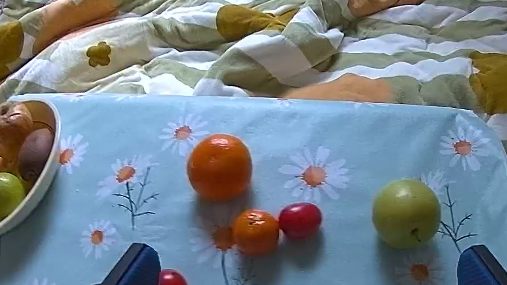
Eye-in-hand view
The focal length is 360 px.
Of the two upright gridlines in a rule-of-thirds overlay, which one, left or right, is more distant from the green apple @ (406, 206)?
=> left
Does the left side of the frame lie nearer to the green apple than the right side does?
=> no
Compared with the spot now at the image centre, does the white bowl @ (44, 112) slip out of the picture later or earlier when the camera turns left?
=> later
